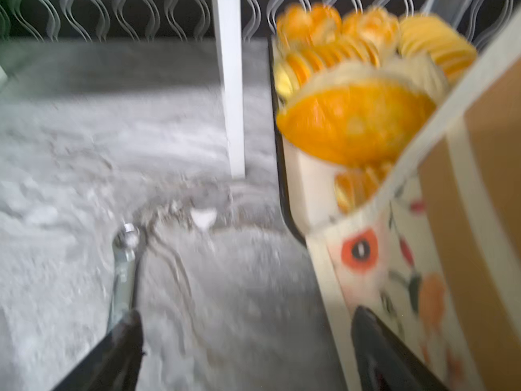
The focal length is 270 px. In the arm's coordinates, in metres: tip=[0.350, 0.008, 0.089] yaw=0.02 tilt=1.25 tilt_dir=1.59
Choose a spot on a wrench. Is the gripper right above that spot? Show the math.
Wrench: pixel (123, 271)
Spot straight below the gripper: (245, 373)
Gap right in the image ≈ -0.084 m
Gap up in the image ≈ 0.056 m
Image right, in the arm's axes = (cos(yaw), sin(yaw)) = (cos(0.02), sin(0.02)) = (1.000, 0.020)
Image up, in the arm's axes = (-sin(yaw), cos(yaw)) = (-0.020, 1.000)
Move = gap right × image right + gap up × image up = -0.084 × (1.000, 0.020) + 0.056 × (-0.020, 1.000) = (-0.085, 0.054) m
Target = tip + move = (0.350, 0.008) + (-0.085, 0.054) = (0.265, 0.062) m
Length of the move = √((-0.085)² + 0.054²) = 0.101 m
Lined up (within 0.02 m)? 0.101 ≥ 0.02, so no
